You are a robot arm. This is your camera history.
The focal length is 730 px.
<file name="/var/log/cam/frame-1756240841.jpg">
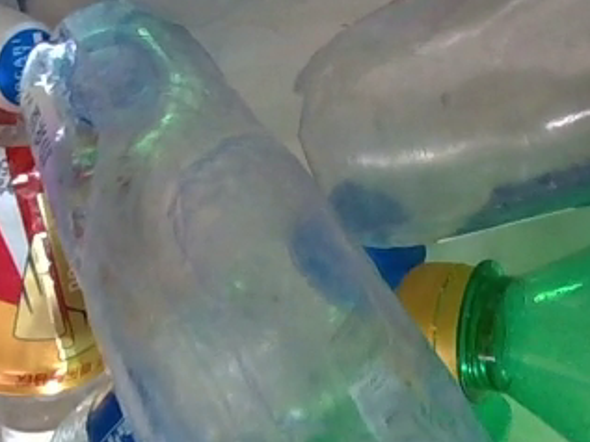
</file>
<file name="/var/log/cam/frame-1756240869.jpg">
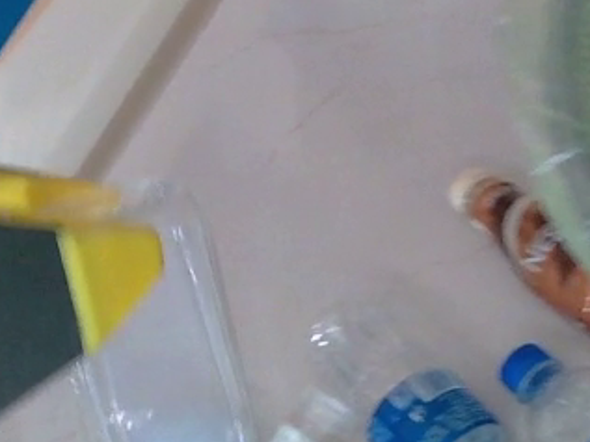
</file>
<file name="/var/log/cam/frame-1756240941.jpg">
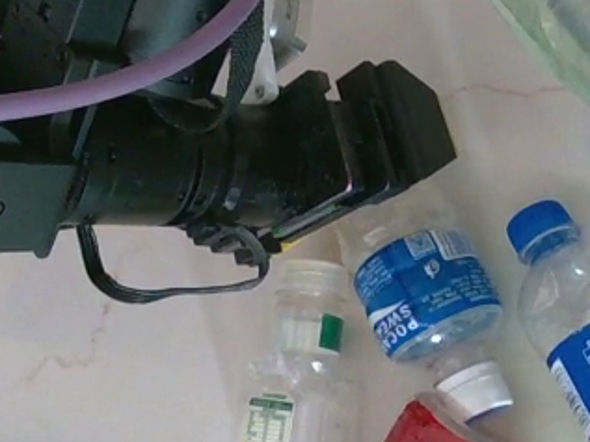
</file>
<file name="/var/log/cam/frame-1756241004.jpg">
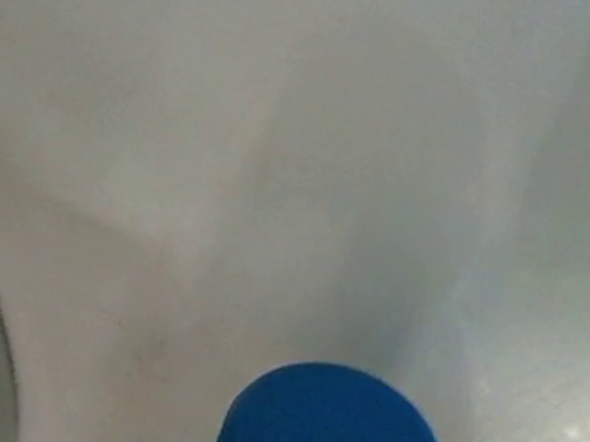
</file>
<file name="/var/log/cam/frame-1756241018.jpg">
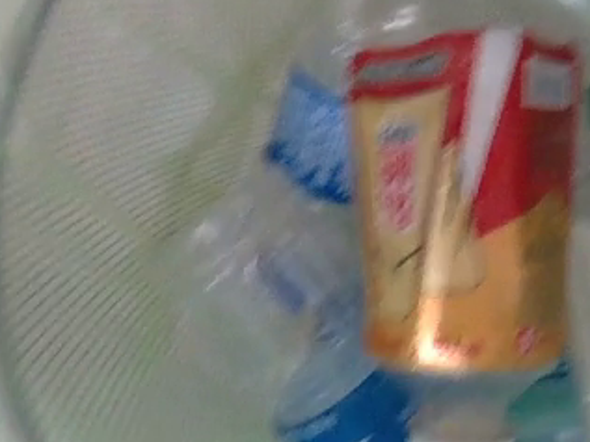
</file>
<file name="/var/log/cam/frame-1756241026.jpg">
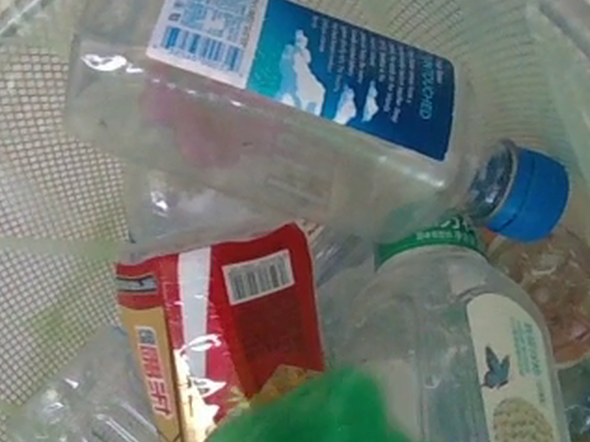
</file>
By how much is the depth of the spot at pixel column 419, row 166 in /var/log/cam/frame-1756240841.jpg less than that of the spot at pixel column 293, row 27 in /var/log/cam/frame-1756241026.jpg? 0.059 m
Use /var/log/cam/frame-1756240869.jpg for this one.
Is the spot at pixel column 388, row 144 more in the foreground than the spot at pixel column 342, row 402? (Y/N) N
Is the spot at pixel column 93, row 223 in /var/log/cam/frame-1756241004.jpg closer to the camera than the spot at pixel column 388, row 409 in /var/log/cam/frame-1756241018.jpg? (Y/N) Y
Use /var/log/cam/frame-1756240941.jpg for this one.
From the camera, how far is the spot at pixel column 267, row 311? About 0.459 m
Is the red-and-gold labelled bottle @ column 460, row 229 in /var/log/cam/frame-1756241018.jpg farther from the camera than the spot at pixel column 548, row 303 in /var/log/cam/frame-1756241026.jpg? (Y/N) N
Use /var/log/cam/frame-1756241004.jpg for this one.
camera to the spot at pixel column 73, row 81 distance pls About 0.114 m
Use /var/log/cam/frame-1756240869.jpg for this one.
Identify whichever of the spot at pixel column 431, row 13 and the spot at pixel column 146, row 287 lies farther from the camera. The spot at pixel column 431, row 13
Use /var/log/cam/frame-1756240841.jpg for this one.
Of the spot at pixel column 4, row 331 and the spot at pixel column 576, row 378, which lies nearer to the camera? The spot at pixel column 576, row 378
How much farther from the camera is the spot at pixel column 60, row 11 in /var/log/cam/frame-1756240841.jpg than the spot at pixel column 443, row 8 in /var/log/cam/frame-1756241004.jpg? 0.162 m
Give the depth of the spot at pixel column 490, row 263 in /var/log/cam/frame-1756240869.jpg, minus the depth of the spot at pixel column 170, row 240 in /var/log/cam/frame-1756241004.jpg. 0.358 m
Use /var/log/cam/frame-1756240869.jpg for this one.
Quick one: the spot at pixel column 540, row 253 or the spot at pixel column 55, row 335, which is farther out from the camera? The spot at pixel column 540, row 253
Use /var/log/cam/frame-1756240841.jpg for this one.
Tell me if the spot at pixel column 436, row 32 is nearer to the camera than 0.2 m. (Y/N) Y
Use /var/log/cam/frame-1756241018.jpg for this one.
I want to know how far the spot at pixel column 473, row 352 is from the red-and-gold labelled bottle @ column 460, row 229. About 0.033 m
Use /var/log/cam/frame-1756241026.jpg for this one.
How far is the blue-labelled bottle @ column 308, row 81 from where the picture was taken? About 0.198 m
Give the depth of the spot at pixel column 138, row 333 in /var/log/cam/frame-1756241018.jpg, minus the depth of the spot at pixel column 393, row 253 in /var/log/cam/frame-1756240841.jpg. 0.065 m
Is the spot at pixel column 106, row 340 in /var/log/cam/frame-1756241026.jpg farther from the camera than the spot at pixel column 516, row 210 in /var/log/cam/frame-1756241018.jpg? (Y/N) Y
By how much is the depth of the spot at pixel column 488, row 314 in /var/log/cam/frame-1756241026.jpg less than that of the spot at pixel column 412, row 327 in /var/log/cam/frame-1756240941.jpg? 0.117 m
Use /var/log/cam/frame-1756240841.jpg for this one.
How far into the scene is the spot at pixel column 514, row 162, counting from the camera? About 0.137 m
